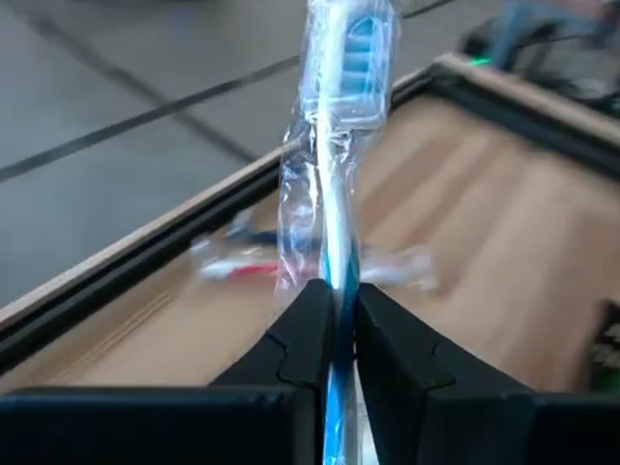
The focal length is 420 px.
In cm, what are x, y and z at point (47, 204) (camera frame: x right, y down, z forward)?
(-93.5, -9.9, 146.1)

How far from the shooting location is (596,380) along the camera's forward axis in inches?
12.04

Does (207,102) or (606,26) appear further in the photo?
(207,102)

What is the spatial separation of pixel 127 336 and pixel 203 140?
1.723 metres

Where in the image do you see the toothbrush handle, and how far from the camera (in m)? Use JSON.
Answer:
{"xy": [332, 194], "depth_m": 0.103}

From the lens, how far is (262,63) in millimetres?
2548

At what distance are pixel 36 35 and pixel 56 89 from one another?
2.111 ft

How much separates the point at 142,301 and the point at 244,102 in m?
2.038

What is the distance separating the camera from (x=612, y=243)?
0.432 meters

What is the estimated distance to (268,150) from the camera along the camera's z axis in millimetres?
1902

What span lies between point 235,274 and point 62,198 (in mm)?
1460

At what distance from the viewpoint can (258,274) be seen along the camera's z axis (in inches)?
12.81

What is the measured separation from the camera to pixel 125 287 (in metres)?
0.294

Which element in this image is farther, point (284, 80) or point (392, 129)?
point (284, 80)

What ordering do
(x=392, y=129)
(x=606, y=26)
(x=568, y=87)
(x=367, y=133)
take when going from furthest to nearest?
(x=568, y=87)
(x=606, y=26)
(x=392, y=129)
(x=367, y=133)

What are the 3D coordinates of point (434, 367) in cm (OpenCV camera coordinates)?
(1.9, 2.1, 6.4)

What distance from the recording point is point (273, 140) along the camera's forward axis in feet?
6.475

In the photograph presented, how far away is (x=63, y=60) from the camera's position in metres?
2.204
